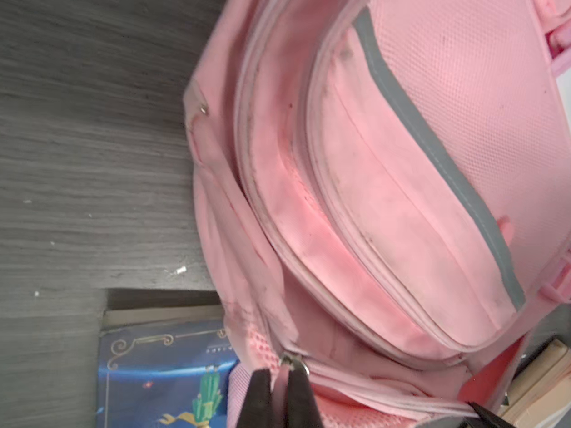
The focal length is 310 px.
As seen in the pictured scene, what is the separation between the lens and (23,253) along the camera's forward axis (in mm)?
144

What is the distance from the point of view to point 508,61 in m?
0.164

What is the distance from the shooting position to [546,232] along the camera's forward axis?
8.44 inches

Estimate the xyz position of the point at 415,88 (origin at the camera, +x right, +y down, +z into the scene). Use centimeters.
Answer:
(5.8, -5.3, 14.2)

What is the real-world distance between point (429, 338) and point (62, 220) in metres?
0.208

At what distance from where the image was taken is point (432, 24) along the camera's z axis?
13.9cm

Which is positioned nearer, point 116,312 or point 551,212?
point 116,312

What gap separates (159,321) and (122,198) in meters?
0.067

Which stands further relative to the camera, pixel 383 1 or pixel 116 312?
pixel 116 312

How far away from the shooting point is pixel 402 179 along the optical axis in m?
0.149

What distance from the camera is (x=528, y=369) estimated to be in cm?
39.2

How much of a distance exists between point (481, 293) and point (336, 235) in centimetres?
10.6

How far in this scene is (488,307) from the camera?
192 mm

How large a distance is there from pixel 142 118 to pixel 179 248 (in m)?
0.070

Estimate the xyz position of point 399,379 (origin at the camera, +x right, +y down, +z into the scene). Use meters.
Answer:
(0.065, 0.089, 0.176)

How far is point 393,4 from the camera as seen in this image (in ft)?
0.413

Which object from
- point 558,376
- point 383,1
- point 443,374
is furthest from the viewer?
point 558,376

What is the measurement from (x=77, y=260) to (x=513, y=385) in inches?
18.96

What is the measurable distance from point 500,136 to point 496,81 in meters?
0.028

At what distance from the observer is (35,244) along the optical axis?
0.146 metres

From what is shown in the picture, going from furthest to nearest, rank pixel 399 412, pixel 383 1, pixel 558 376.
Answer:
1. pixel 558 376
2. pixel 399 412
3. pixel 383 1

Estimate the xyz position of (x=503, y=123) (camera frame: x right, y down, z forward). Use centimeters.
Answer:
(11.8, -4.6, 17.2)

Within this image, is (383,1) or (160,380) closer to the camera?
(383,1)
